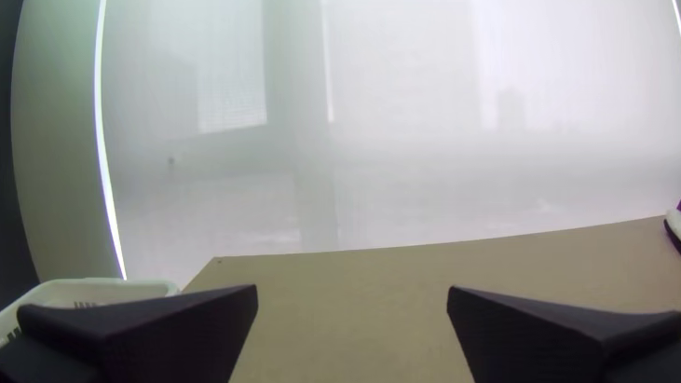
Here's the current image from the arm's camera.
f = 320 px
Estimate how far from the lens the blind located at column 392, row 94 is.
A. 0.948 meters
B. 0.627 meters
B
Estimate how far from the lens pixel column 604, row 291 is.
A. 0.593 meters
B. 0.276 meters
B
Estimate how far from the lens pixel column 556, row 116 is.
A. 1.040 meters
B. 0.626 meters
B
